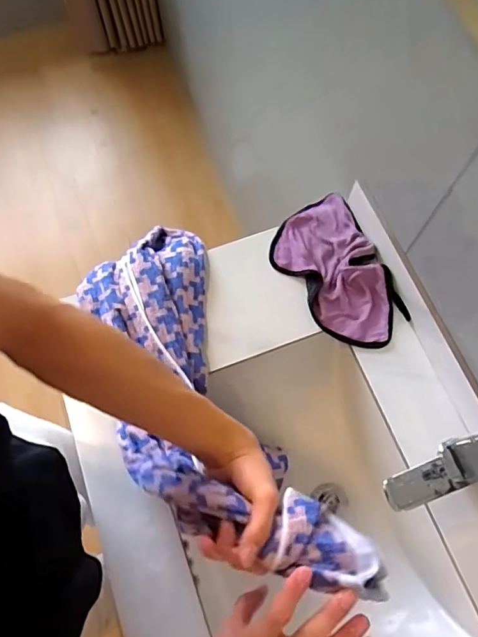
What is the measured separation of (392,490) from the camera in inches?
19.32

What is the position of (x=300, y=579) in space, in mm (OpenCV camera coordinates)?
(52, 221, 407)

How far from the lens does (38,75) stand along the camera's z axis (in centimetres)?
199.8

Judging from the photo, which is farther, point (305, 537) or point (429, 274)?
point (429, 274)

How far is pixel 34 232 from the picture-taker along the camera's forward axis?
1.88m

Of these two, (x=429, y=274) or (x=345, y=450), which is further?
(x=345, y=450)

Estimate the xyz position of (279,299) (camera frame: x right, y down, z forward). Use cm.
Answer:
(5.9, -2.8, 70.5)

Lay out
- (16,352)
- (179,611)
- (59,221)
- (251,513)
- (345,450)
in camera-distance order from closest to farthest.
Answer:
(16,352) < (251,513) < (179,611) < (345,450) < (59,221)

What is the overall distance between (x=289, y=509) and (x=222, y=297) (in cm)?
34.5

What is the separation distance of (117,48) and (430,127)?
130.5 centimetres

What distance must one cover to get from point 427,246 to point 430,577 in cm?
42.7

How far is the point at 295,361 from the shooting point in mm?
702

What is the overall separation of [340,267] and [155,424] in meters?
0.36

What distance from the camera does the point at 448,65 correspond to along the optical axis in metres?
1.66

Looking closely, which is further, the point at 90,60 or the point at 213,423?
the point at 90,60

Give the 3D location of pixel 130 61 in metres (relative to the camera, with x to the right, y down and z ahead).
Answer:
(-0.443, -1.051, 1.970)

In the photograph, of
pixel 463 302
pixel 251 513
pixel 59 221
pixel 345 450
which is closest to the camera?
pixel 251 513

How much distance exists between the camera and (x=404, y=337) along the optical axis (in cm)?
66.6

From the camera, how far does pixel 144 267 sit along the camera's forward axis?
66.2 cm

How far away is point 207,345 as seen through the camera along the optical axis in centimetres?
68.9

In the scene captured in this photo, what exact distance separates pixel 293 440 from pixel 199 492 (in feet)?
1.08

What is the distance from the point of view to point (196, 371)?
25.06 inches

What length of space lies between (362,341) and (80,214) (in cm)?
155.2
